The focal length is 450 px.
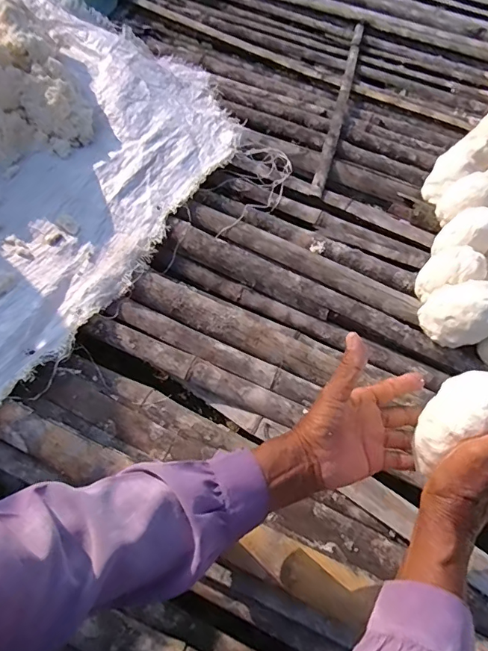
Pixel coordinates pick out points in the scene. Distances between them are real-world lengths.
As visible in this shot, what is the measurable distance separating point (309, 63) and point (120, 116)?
0.510m

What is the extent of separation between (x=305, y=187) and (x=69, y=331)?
1.610ft

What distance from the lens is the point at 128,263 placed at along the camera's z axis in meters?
0.690

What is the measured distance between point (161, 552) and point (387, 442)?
245 millimetres

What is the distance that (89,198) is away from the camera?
750mm

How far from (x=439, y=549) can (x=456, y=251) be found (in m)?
0.464

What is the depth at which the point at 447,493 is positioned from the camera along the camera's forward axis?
1.237 feet

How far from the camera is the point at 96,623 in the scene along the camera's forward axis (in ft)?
1.499

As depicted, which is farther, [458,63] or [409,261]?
[458,63]

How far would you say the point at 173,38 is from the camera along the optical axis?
1082mm

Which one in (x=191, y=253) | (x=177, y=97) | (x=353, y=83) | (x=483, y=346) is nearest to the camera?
(x=483, y=346)

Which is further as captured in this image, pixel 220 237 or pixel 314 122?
pixel 314 122

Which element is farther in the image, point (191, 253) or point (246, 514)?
point (191, 253)

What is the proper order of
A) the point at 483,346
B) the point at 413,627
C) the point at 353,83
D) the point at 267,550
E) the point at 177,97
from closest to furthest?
the point at 413,627, the point at 267,550, the point at 483,346, the point at 177,97, the point at 353,83

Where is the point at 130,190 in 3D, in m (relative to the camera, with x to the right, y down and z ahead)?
(-0.199, -0.238, 0.766)

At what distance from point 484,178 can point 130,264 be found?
585 mm

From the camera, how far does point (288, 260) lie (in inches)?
29.12

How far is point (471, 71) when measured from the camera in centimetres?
111.0

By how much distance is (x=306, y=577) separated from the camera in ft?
1.576

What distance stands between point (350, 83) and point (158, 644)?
1.082 m

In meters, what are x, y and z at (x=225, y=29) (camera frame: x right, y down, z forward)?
(-0.050, -0.774, 1.128)

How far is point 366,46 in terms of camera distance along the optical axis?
1.135 m

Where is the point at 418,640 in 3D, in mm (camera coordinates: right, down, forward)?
(119, 216, 334)
